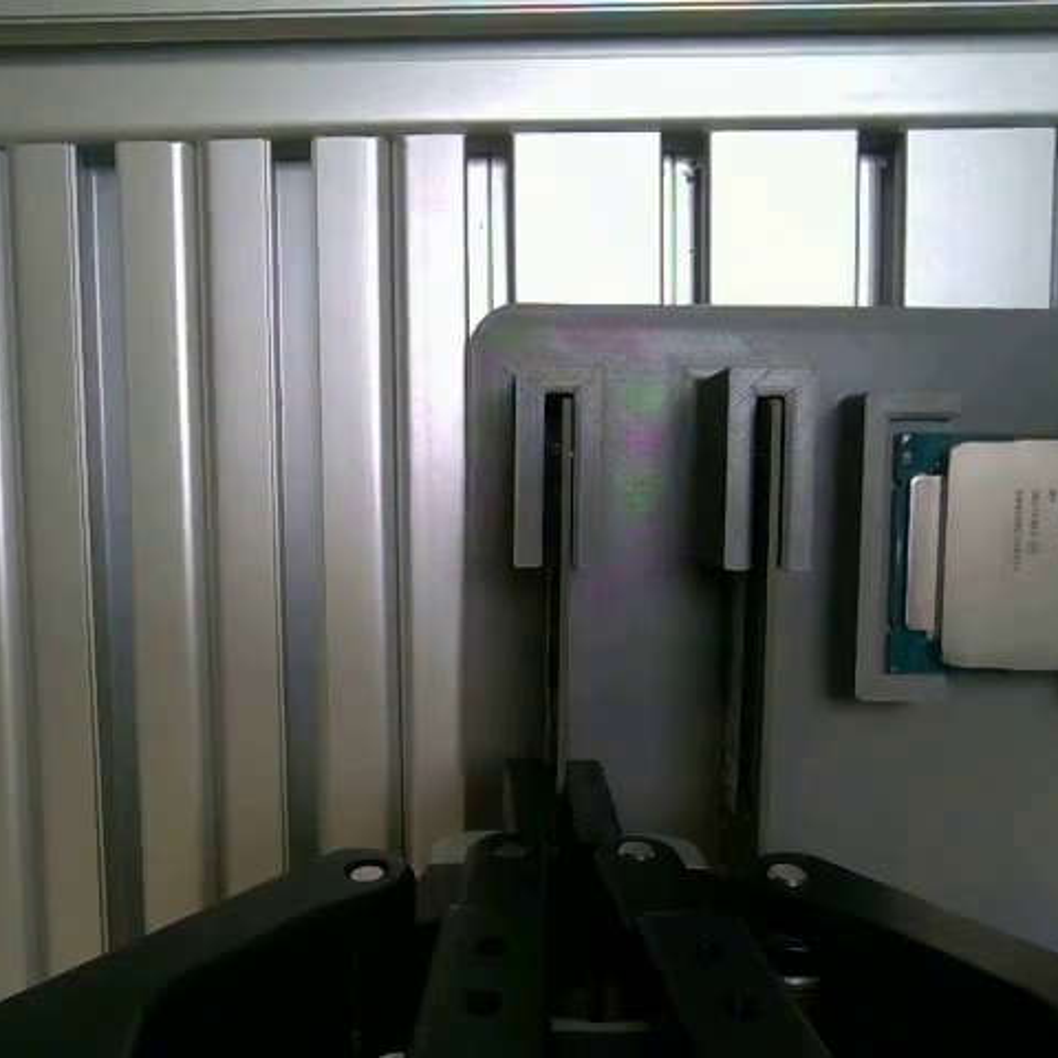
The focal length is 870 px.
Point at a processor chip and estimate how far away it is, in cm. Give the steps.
Position in the image: (1045, 563)
Edge pixels: (1041, 668), (1052, 441)
Size in pixels = √((1052 - 1041)² + (668 - 441)²) = 227 px
True size ≈ 4.1 cm
Depth = focal length × true size / size in pixels = 870 × 4.1 / 227 = 15.7 cm
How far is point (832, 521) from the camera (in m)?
0.168
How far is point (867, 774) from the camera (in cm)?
17.1
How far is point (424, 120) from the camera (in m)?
0.174
